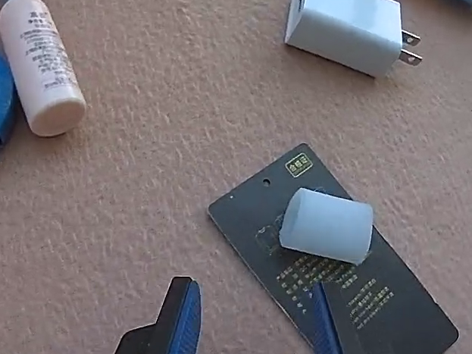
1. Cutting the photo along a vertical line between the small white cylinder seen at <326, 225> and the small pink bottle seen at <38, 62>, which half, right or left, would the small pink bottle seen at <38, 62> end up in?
left
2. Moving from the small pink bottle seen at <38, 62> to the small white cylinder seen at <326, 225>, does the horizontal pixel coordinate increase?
yes
